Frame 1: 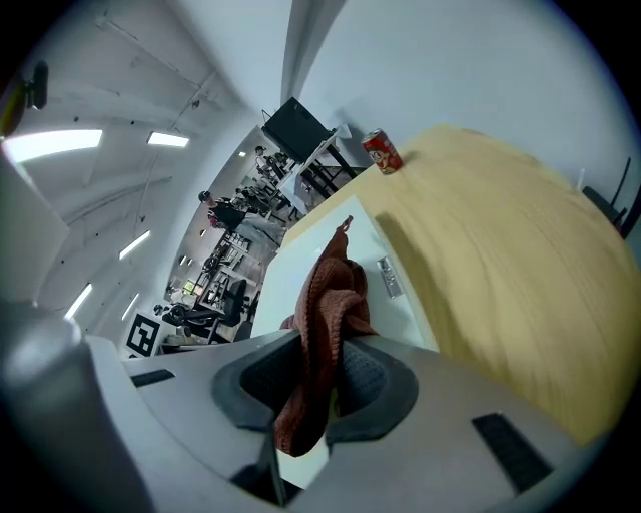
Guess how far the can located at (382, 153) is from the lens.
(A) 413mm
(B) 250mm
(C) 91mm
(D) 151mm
B
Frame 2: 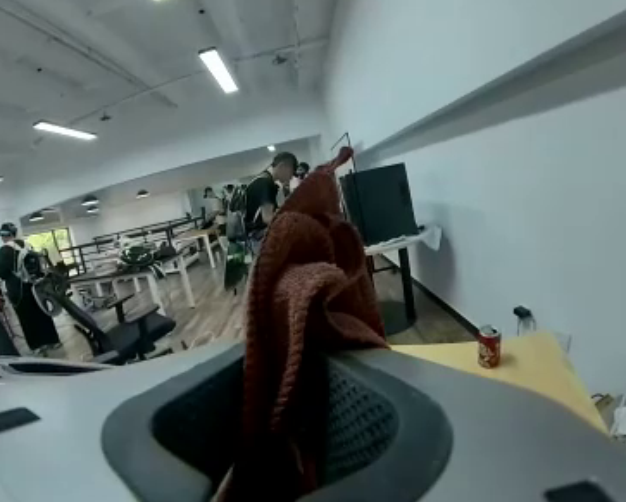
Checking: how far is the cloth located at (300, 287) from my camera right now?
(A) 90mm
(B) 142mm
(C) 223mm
A
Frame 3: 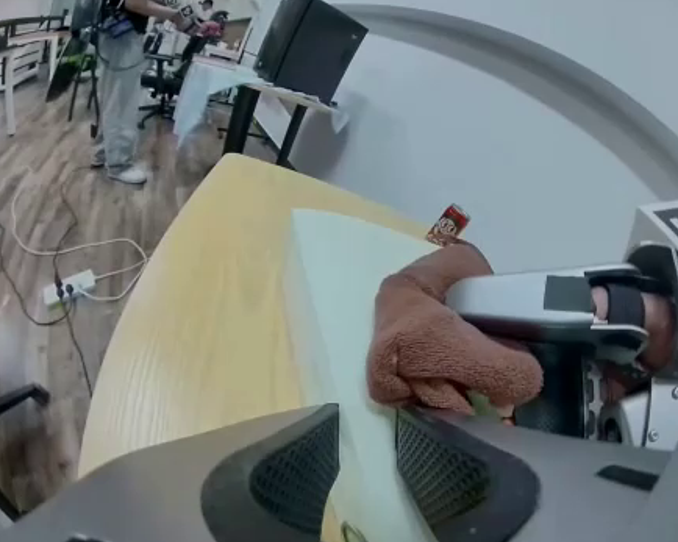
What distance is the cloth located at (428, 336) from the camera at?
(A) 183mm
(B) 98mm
B
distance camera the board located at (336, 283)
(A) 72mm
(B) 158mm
B
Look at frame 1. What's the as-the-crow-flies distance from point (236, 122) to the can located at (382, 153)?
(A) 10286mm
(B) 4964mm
B
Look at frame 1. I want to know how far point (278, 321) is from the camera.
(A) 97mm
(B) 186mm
B
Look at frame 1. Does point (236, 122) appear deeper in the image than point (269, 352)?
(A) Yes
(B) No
A
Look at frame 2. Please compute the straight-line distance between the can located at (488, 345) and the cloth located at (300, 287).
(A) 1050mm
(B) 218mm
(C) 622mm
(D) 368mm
C
